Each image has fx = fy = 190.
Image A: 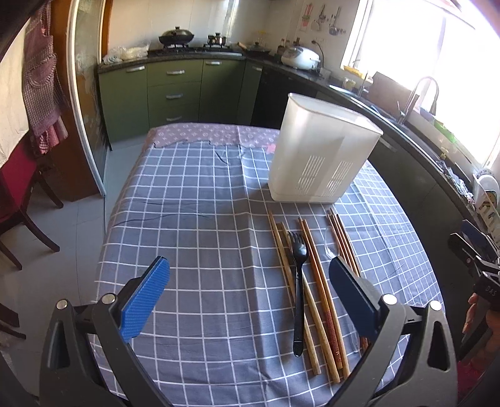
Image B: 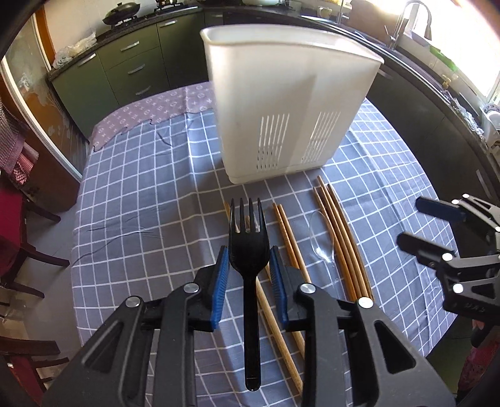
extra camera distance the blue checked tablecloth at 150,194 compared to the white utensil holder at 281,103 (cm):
9
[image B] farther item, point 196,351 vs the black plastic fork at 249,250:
point 196,351
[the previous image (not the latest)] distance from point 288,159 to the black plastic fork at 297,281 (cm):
16
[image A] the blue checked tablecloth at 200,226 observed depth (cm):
26
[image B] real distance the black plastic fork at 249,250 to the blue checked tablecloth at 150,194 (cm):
16
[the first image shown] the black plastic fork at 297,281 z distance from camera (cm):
22
